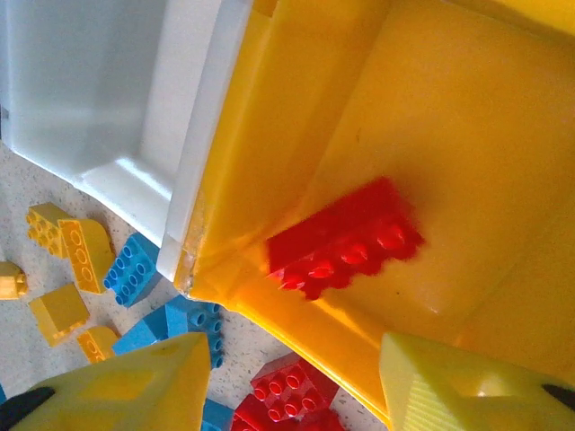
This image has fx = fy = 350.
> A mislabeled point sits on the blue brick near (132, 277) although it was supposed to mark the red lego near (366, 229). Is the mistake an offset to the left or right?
Left.
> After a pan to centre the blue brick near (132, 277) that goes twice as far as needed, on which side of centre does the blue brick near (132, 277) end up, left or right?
Right.
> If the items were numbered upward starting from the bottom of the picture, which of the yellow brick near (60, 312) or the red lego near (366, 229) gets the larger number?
The red lego.
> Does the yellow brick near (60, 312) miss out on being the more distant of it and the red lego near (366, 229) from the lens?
No.
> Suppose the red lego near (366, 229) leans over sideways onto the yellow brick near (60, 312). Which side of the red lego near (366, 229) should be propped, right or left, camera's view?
Left.
